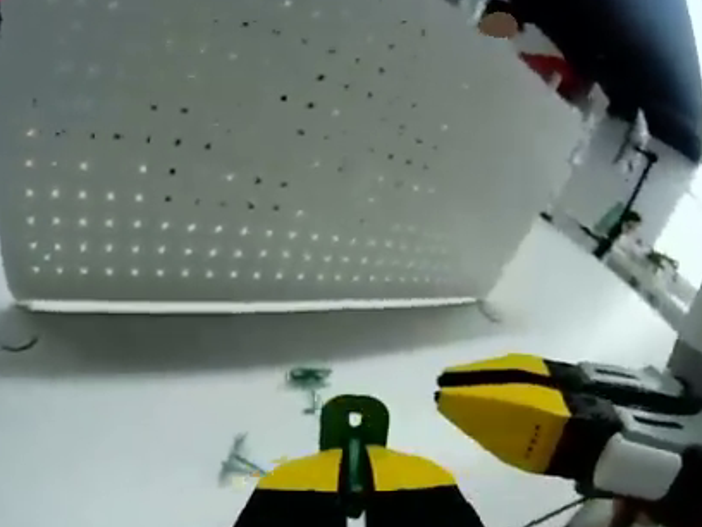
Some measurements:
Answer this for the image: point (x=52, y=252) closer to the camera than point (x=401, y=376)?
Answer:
yes
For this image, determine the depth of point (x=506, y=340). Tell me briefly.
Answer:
The photo places point (x=506, y=340) at a depth of 22.1 in.
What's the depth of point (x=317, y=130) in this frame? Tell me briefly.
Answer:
The scene depth at point (x=317, y=130) is 12.2 in.
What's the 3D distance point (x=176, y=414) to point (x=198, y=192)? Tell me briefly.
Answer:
The straight-line distance between point (x=176, y=414) and point (x=198, y=192) is 7.4 in.
